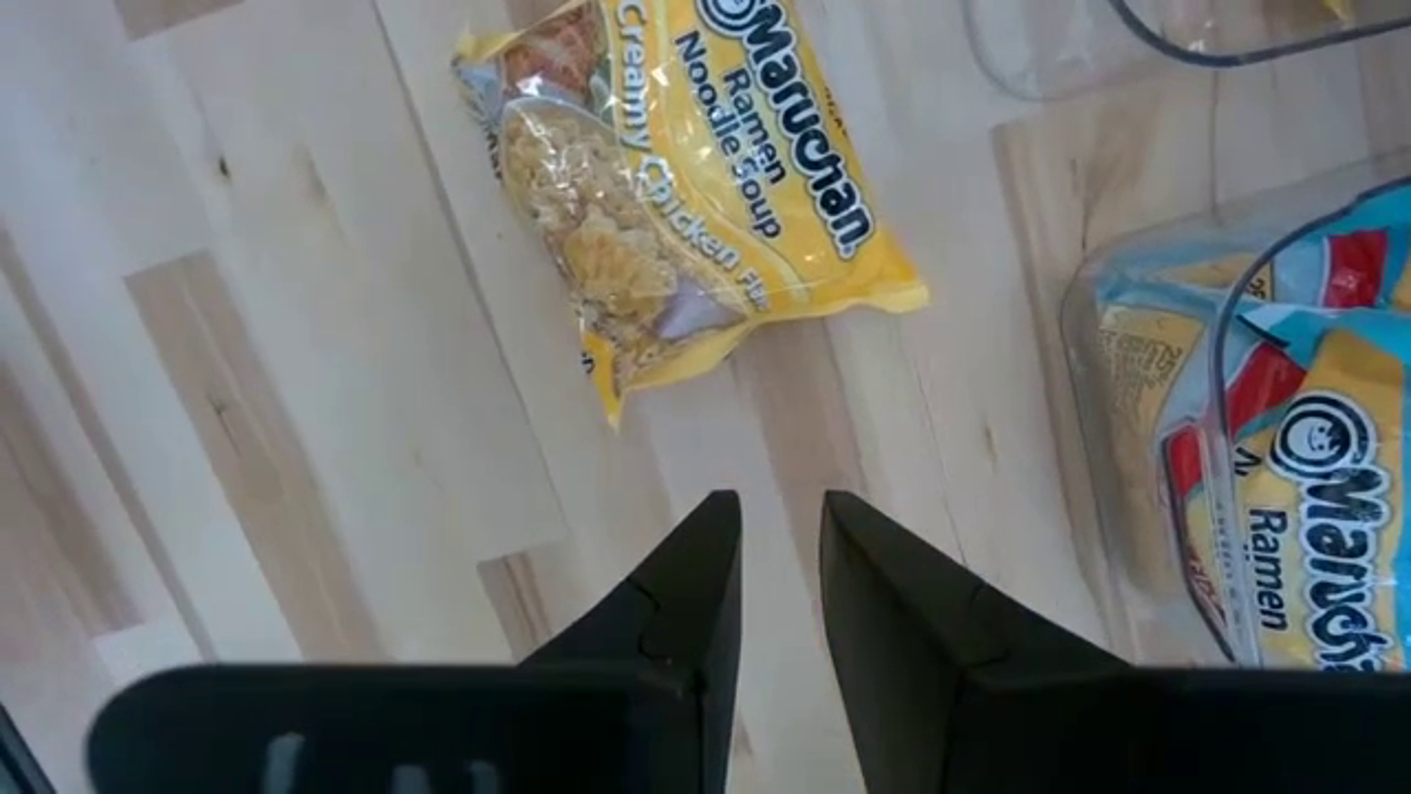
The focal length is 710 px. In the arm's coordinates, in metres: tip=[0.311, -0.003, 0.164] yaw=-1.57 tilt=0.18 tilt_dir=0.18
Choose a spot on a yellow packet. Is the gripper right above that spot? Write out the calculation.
Yellow packet: pixel (673, 155)
Going straight down, the gripper lands at: (754, 370)
Error right in the picture ≈ -0.028 m
Error up in the picture ≈ 0.075 m
Picture right, in the arm's axes = (cos(yaw), sin(yaw)) = (cos(-1.57), sin(-1.57)) = (0.001, -1.000)
Picture up, in the arm's axes = (-sin(yaw), cos(yaw)) = (1.000, 0.001)
Move = error right × picture right + error up × picture up = -0.028 × (0.001, -1.000) + 0.075 × (1.000, 0.001) = (0.075, 0.028) m
Target = tip + move = (0.311, -0.003) + (0.075, 0.028) = (0.386, 0.025) m
Distance to move = √(0.075² + 0.028²) = 0.080 m
Lined up (within 0.02 m)? 0.080 ≥ 0.02, so no
